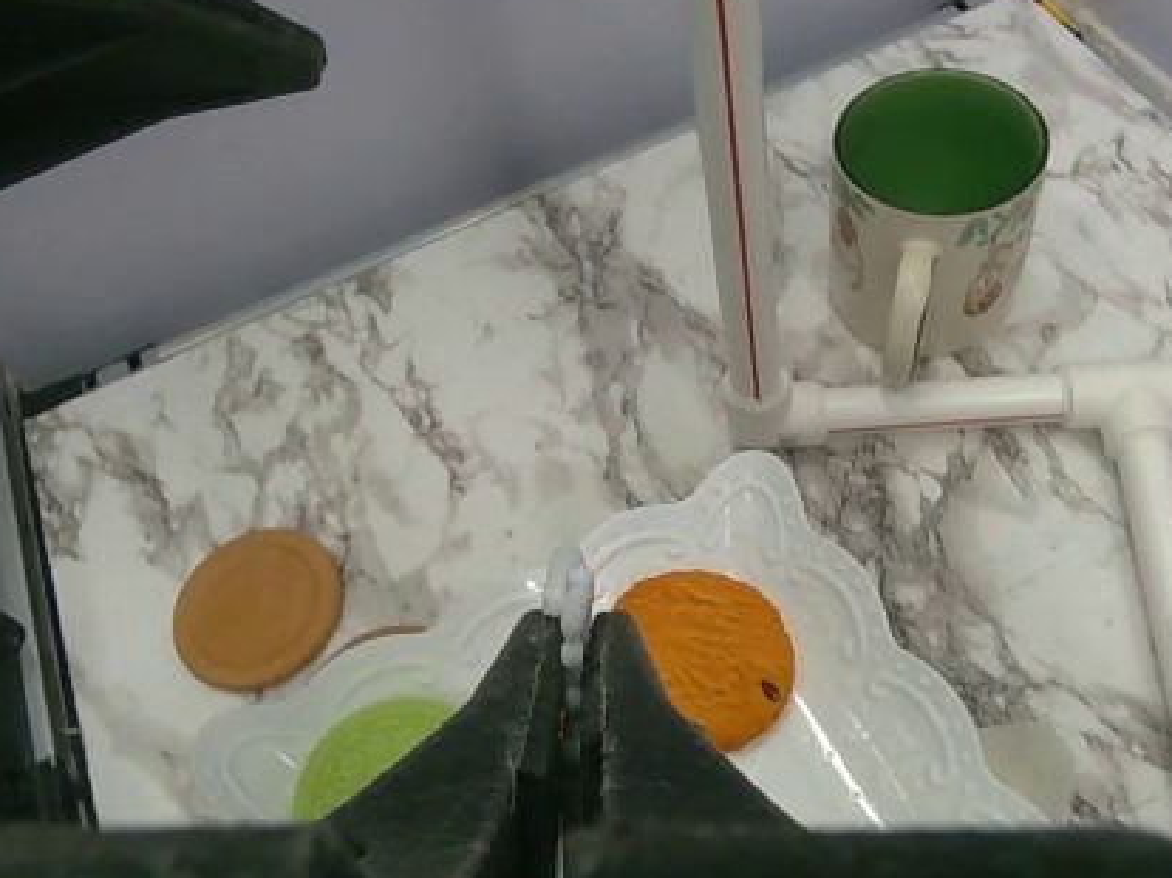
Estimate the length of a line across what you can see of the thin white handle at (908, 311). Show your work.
Actual size ≈ 6.9 cm
Endpoints: (894, 385), (922, 240)
Apparent size = √((922 - 894)² + (385 - 240)²) = 148 px
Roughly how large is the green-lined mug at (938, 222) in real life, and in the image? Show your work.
Actual size ≈ 14.5 cm
Endpoints: (936, 356), (942, 70)
Apparent size = √((942 - 936)² + (356 - 70)²) = 286 px
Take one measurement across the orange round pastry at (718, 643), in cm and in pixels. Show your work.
Actual size ≈ 3.9 cm
Endpoints: (678, 573), (767, 728)
Apparent size = √((767 - 678)² + (728 - 573)²) = 179 px
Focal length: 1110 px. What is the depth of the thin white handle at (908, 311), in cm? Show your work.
Distance from the camera = focal length · actual size / apparent size = 1110 · 6.9 / 148 = 51.8 cm
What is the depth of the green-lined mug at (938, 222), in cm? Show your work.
Distance from the camera = focal length · actual size / apparent size = 1110 · 14.5 / 286 = 56.3 cm
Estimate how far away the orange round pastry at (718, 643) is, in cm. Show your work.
Distance from the camera = focal length · actual size / apparent size = 1110 · 3.9 / 179 = 24.2 cm
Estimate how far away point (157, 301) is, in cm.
70.6
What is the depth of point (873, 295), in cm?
57.3
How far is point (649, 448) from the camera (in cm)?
59.9
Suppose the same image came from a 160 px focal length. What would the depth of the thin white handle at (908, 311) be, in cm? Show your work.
Distance from the camera = focal length · actual size / apparent size = 160 · 6.9 / 148 = 7.5 cm
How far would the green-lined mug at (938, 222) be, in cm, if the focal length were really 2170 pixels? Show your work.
Distance from the camera = focal length · actual size / apparent size = 2170 · 14.5 / 286 = 110.0 cm
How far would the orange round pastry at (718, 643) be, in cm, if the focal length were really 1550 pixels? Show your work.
Distance from the camera = focal length · actual size / apparent size = 1550 · 3.9 / 179 = 33.8 cm
